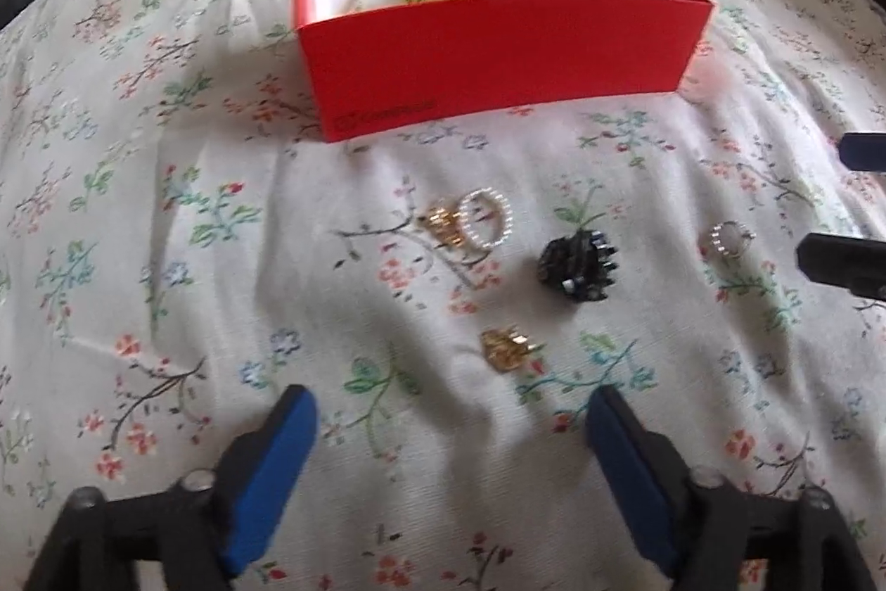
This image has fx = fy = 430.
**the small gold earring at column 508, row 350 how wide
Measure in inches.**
0.5 inches

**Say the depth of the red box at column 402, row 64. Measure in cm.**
14.3 centimetres

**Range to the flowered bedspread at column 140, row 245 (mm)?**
138 millimetres

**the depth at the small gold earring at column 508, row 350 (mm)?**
131 millimetres

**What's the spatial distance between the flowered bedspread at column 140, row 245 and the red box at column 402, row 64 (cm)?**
12.2 centimetres

